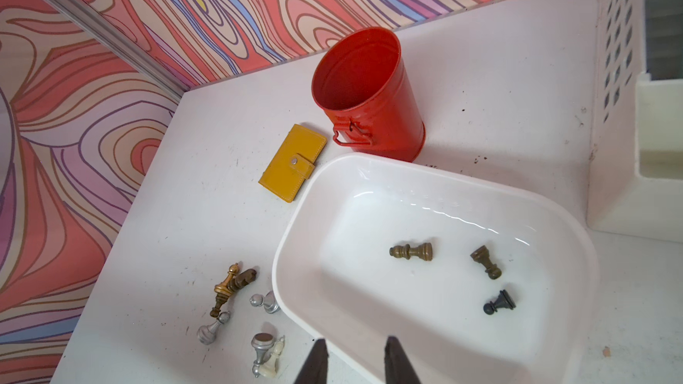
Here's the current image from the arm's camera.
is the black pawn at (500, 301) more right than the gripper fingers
Yes
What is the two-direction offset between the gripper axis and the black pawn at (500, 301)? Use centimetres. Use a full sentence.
Aligning the claw with the black pawn at (500, 301) in gripper coordinates takes 12.3 centimetres right and 8.4 centimetres down.
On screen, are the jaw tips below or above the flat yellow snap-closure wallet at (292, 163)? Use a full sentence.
In the shot, the jaw tips are below the flat yellow snap-closure wallet at (292, 163).
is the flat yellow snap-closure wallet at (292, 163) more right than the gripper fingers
No
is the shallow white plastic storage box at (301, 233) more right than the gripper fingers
No
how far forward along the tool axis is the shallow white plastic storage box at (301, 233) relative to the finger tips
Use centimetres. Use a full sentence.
Looking down the gripper's axis, the fingertips are behind the shallow white plastic storage box at (301, 233) by 18.5 centimetres.
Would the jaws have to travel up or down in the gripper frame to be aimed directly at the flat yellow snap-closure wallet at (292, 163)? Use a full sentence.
To aim directly at the flat yellow snap-closure wallet at (292, 163), the end effector must shift, in its own frame, down.
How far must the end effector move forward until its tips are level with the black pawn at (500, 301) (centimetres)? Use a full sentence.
Along the gripper's pointing direction, the black pawn at (500, 301) lies ahead of the fingertips by 10.4 centimetres.
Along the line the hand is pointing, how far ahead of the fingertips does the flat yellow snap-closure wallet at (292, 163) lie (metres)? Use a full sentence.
Only counting the approach direction, the flat yellow snap-closure wallet at (292, 163) is forward of the fingertip plane by 0.305 metres.
